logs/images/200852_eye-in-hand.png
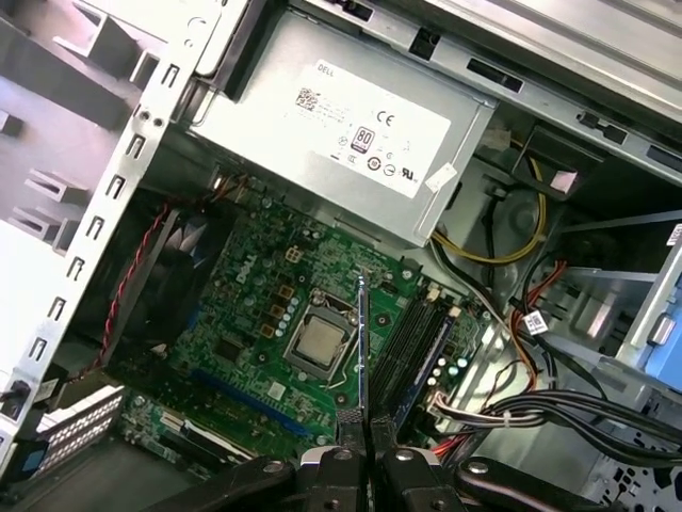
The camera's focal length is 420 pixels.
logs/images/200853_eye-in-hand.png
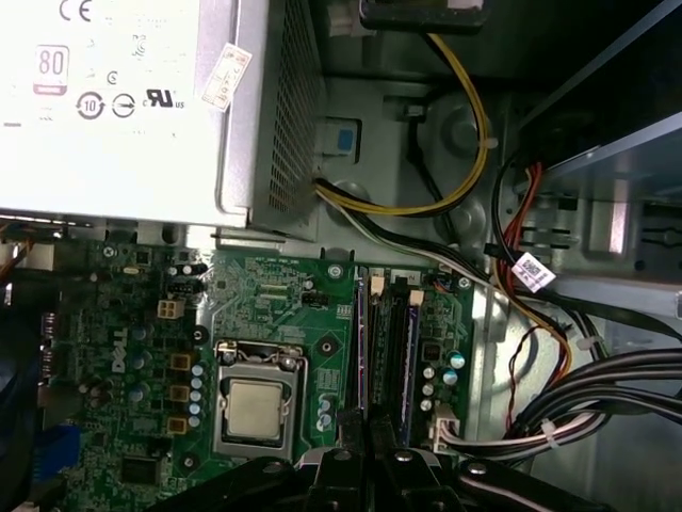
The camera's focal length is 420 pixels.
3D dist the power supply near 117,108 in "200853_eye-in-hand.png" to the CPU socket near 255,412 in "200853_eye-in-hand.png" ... 18.3 cm
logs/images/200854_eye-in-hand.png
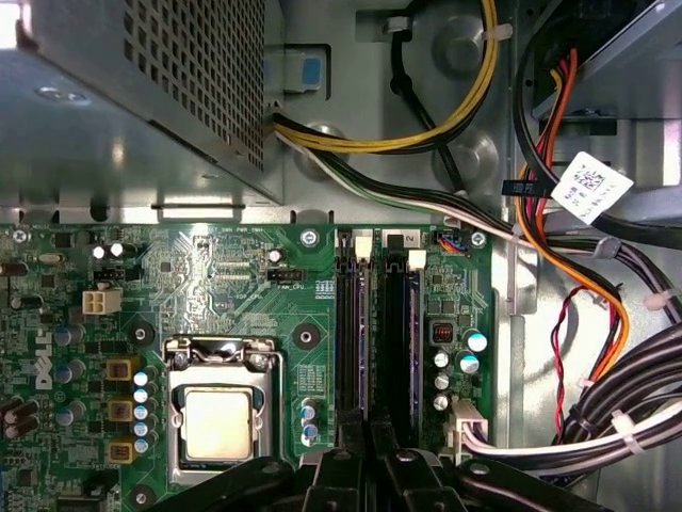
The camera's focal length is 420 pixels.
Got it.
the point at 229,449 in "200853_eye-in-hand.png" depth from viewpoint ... 23.8 cm
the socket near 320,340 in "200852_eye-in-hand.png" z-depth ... 34.8 cm
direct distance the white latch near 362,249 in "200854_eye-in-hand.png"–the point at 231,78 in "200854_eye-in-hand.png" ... 8.1 cm
